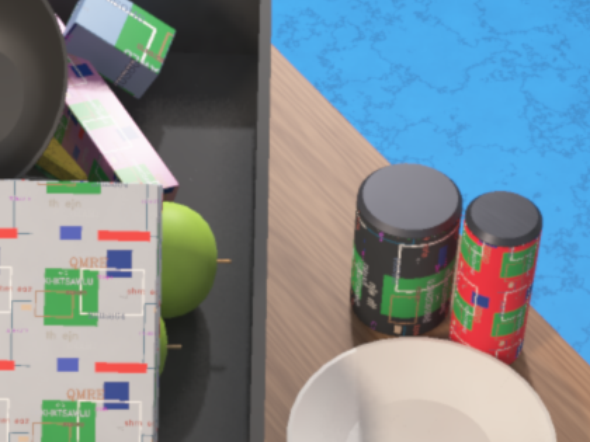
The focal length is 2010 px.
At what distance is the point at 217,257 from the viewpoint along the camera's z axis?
1.430 metres

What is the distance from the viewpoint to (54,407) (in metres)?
1.281

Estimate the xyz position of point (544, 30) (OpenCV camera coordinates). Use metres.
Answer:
(0.362, -0.277, 2.910)

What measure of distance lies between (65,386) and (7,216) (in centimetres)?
11.4

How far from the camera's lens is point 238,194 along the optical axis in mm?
1540

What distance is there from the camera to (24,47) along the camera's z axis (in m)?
1.482

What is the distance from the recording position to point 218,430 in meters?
1.377

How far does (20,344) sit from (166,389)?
15.4 centimetres

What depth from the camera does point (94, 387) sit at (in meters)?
1.281

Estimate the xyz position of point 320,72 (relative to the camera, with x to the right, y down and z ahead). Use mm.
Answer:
(37, -210, 2829)

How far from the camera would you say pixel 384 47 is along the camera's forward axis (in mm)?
2872

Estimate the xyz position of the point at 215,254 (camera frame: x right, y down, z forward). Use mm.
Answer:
(-56, 24, 1423)

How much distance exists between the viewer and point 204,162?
1564mm

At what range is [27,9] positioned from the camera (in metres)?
1.463
